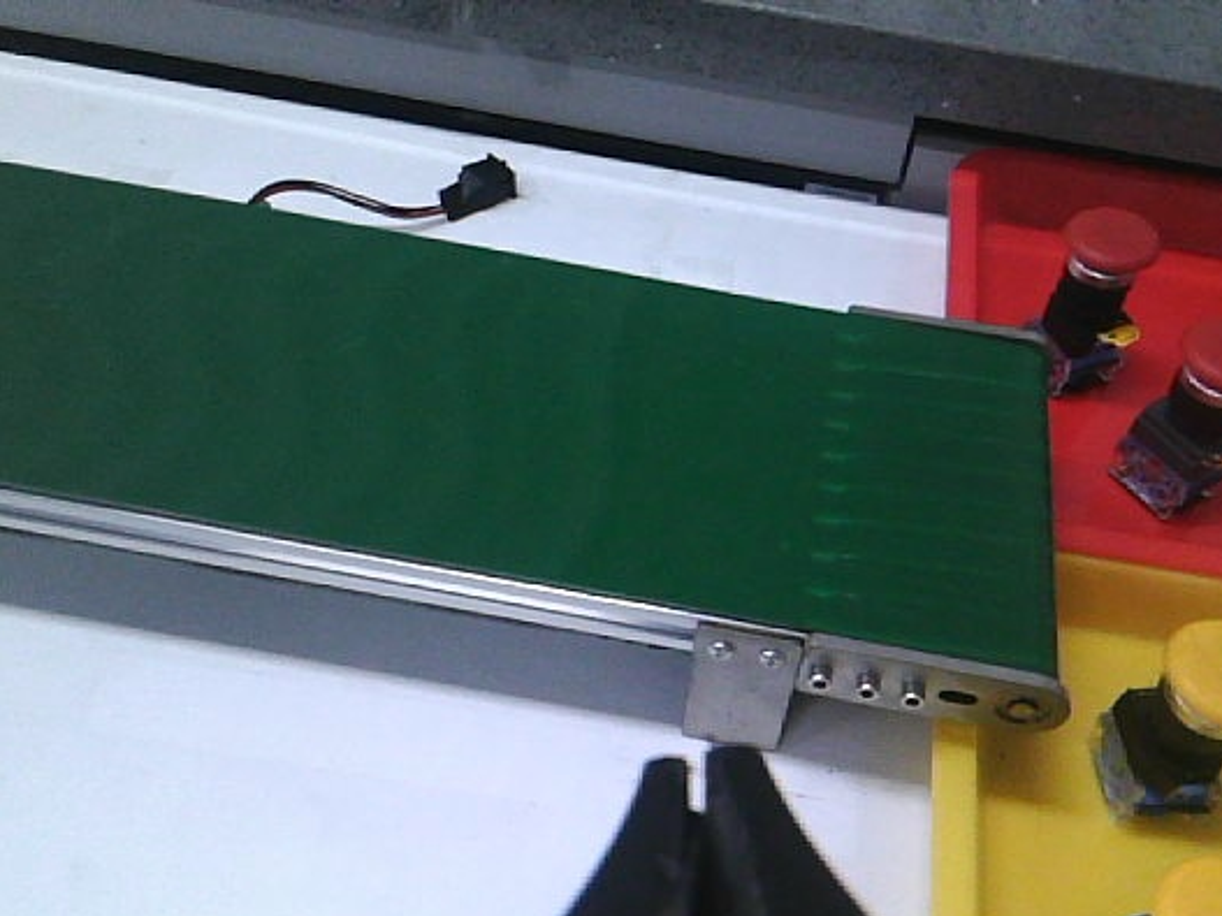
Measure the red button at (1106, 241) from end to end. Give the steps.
True span ~ 3.6 cm
Edge pixels: (1067, 241), (1158, 241)
Span in the image = 1158 - 1067 = 91 px
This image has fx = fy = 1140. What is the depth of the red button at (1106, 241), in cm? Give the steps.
Depth = focal length * true span / span in the image = 1140 * 3.6 / 91 = 45.1 cm
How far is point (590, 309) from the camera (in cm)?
42.4
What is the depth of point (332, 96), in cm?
61.2
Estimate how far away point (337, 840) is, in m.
0.365
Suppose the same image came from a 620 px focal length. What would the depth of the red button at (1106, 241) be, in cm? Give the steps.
Depth = focal length * true span / span in the image = 620 * 3.6 / 91 = 24.5 cm
